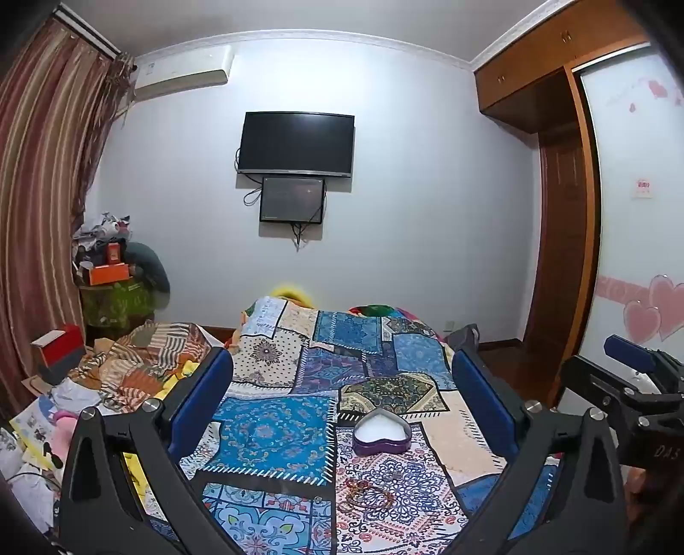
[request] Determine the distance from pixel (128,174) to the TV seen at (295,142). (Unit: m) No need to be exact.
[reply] Roughly 1.37m.
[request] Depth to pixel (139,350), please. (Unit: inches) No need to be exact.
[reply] 34in, roughly.
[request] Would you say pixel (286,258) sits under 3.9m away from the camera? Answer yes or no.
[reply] Yes.
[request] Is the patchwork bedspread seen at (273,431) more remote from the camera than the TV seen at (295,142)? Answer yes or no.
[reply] No.
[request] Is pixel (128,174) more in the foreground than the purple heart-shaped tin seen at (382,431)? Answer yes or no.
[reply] No.
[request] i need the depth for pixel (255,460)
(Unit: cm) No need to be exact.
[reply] That's 32cm.
